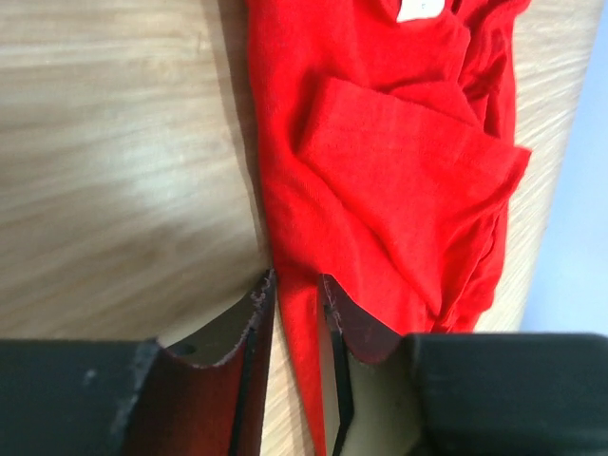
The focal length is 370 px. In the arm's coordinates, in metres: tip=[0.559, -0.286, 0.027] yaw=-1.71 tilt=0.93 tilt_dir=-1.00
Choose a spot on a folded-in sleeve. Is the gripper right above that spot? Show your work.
Folded-in sleeve: at (408, 161)
Where the gripper would land: (294, 274)
Gap right in the picture: about 0.069 m
Gap up in the picture: about 0.038 m
Picture right, in the arm's axes = (cos(yaw), sin(yaw)) = (cos(-1.71), sin(-1.71)) = (-0.139, -0.990)
Picture up, in the arm's axes = (-sin(yaw), cos(yaw)) = (0.990, -0.139)
Move = gap right * picture right + gap up * picture up = 0.069 * (-0.139, -0.990) + 0.038 * (0.990, -0.139) = (0.028, -0.074) m
Goal = tip + move = (0.559, -0.286) + (0.028, -0.074) = (0.587, -0.360) m
Distance to move = sqrt(0.028^2 + (-0.074)^2) = 0.079 m
Lined up (within 0.02 m)? 0.079 >= 0.02, so no
